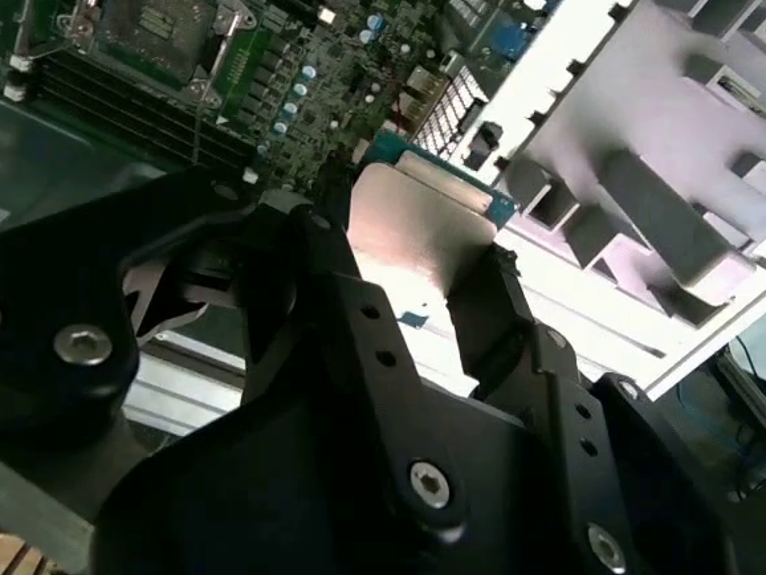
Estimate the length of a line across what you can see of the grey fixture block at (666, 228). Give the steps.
True size ≈ 3.1 cm
Endpoints: (651, 245), (689, 205)
Apparent size = √((689 − 651)² + (245 − 205)²) = 55 px
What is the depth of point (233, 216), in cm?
10.6
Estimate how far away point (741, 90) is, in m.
0.33
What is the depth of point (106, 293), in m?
0.07
